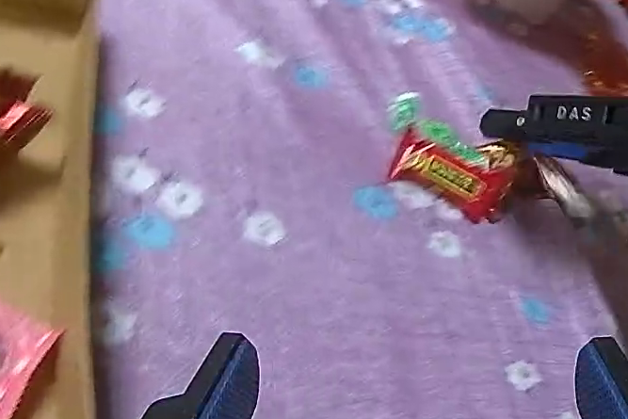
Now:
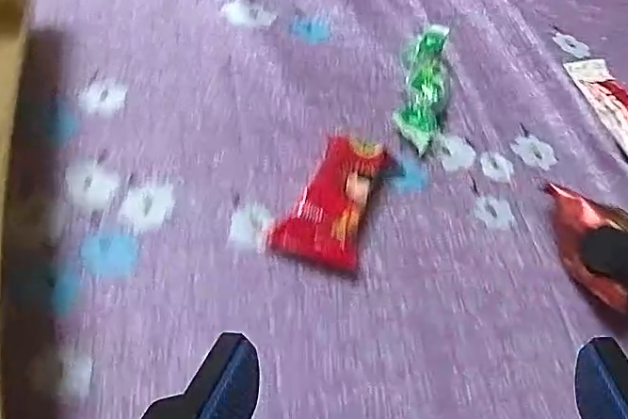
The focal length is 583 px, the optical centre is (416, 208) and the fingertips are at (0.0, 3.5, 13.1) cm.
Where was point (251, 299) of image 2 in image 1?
[261, 287]
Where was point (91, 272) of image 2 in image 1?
[136, 245]
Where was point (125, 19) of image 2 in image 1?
[159, 39]
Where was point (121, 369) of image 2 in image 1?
[157, 327]
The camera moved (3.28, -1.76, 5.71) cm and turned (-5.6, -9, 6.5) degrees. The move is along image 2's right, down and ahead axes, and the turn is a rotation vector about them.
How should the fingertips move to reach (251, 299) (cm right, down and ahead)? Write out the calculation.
Match in image 1: (261, 287)
Lens distortion: small
Without the rotation = (261, 287) rotated by (5.6, 9, -6.5) degrees = (363, 239)
Disparity in x = 363 - 251 = 112 px
Pixels from centre = 363 - 416 = -53 px
Depth = (focal length * move right - pixels from centre * move ahead) / disparity = (583 * 3.28 - (-53) * 5.71) / 112 = (1912.24 - (-302.63)) / 112 = 2214.87 / 112 = 19.8 cm
Right of the camera ~ -5.8 cm
Down from the camera ~ 3.2 cm
Offset = (right, down, depth) - fingertips = (-5.8, 3.2, 19.8) - (0.0, 3.5, 13.1) = (-5.8, -0.3, 6.7) cm
Is that point where the fingertips would close? no
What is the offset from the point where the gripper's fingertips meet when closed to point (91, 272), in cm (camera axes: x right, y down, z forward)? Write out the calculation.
Match in image 1: (136, 245)
Lens distortion: too large to triangulate
Depth by eye ~ 17.5 cm
Right of the camera ~ -11.0 cm
Down from the camera ~ 2.2 cm
Offset = (right, down, depth) - fingertips = (-11.0, 2.2, 17.5) - (0.0, 3.5, 13.1) = (-11.0, -1.3, 4.4) cm
Is that point where the fingertips would close? no
